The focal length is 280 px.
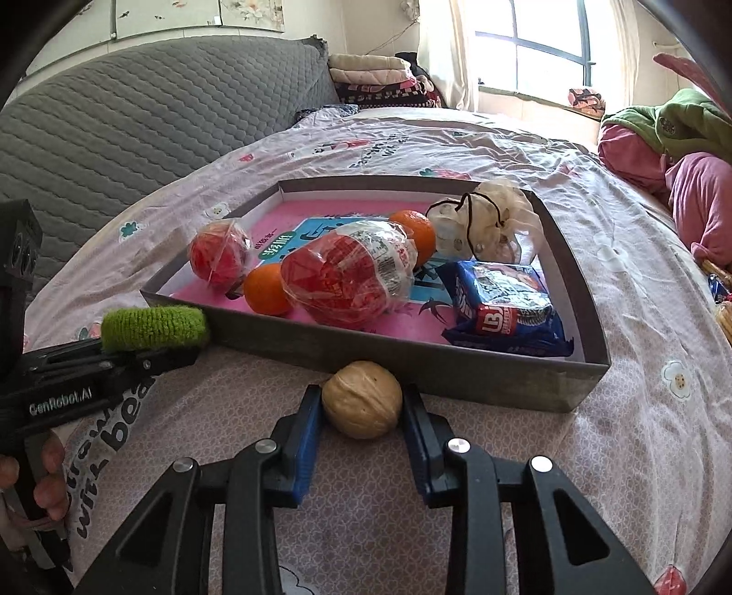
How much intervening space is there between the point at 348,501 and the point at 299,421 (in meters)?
0.04

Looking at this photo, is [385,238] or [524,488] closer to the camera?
[524,488]

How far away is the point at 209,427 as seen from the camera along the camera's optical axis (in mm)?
121

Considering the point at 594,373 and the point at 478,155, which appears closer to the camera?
the point at 594,373

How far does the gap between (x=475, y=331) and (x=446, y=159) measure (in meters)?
0.40

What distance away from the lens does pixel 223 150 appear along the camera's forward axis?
0.76m

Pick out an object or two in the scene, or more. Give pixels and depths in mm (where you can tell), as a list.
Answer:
- grey quilted headboard (137, 119)
- box (458, 366): 109 mm
- mesh pouch (485, 224)
- walnut (362, 398): 104 mm
- blue biscuit pack (503, 307): 116 mm

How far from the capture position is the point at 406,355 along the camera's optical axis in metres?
0.11

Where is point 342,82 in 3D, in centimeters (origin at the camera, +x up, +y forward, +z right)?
(153.4, 132.7, -13.7)

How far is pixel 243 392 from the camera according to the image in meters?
0.14

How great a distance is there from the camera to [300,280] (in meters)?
0.12

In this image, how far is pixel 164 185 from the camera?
587 mm

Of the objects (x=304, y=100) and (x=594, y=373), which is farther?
(x=304, y=100)

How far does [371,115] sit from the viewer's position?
40.82 inches

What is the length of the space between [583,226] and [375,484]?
333mm

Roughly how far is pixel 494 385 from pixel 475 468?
5.5 centimetres

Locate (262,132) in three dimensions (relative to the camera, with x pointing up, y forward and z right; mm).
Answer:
(764, 902, -412)

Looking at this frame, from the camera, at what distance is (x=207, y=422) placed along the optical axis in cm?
12.4
